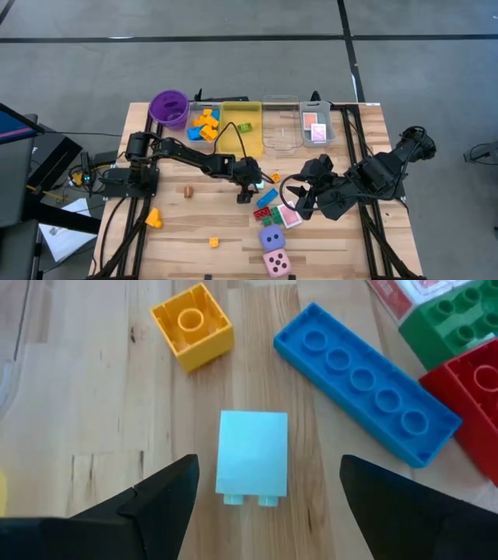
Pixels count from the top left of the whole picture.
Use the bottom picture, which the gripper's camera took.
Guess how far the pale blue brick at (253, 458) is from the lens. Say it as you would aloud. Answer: Twelve centimetres.
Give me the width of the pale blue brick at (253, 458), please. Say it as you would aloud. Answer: Three centimetres.
